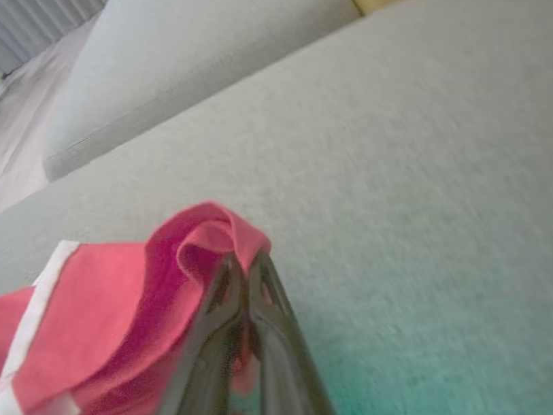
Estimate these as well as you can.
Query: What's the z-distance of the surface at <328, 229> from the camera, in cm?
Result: I'd estimate 16.3 cm.
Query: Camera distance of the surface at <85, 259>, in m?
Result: The camera is 0.154 m from the surface at <85, 259>.
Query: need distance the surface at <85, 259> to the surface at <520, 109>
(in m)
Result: Approximately 0.219 m.
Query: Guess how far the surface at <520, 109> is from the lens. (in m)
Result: That's 0.168 m.
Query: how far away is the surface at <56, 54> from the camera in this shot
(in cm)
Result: Its depth is about 281.5 cm.
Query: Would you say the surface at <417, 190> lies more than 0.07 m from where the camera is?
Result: yes
